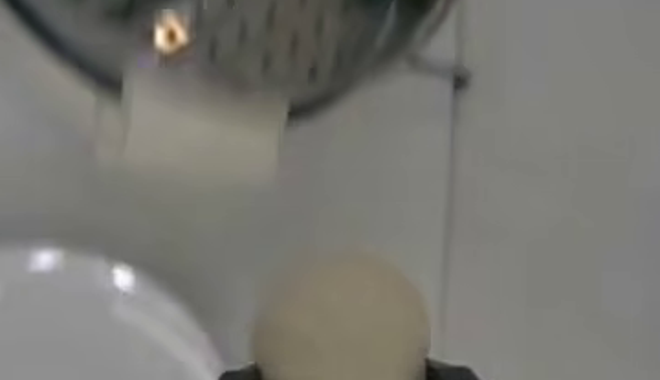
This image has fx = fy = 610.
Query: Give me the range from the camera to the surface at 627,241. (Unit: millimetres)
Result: 729 millimetres
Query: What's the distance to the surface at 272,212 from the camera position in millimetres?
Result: 534 millimetres
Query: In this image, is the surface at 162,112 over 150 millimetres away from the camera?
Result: Yes
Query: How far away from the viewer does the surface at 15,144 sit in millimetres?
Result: 443 millimetres
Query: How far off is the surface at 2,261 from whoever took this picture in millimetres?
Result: 408 millimetres
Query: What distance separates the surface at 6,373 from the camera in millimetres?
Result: 412 millimetres
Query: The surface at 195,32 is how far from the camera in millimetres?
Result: 371 millimetres
